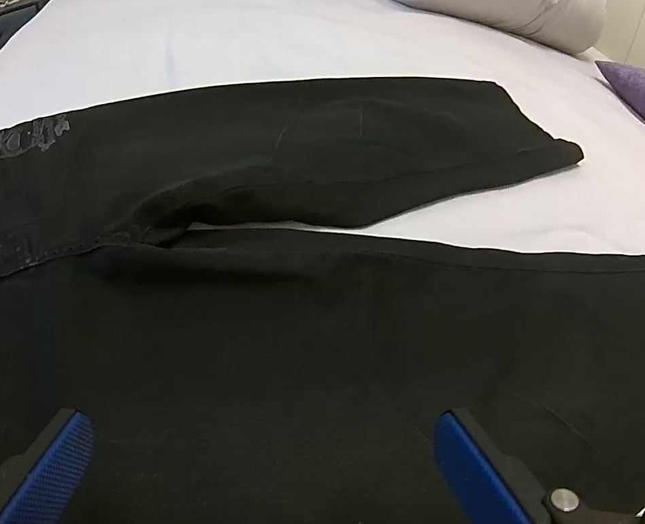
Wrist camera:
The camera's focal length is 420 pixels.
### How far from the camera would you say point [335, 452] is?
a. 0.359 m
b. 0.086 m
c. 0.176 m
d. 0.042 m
c

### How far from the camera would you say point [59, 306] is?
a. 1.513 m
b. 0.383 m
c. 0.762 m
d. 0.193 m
d

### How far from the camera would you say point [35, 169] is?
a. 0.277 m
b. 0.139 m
a

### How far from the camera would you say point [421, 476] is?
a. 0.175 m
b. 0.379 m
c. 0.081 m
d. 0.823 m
a

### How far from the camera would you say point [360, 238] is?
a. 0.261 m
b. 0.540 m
a

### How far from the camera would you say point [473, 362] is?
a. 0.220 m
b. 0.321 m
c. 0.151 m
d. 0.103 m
a

